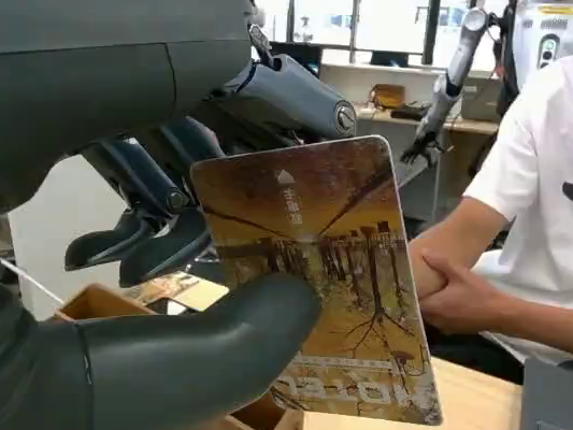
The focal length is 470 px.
[request] Give me the depth of the point at (x=80, y=310). I need it in centimetres. Leave out the unit.
[reply] 37.4
[request] Can you see whether the point at (x=51, y=301) or the point at (x=497, y=318) is farther from the camera?
[reply] point at (x=497, y=318)
[request] Does the gap between the lens and the point at (x=54, y=188) exceed 30 cm?
[reply] yes
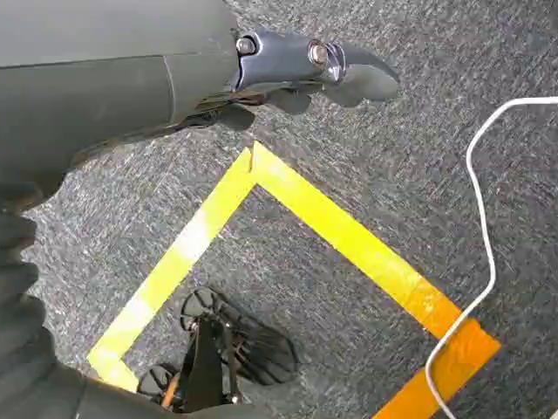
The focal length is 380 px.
[request] Give me the depth of the point at (x=331, y=253). I need it in centimetres. Leave out the unit.
[reply] 71.1
[request] Does the gap between the lens and the point at (x=428, y=399) exceed 150 cm?
[reply] no
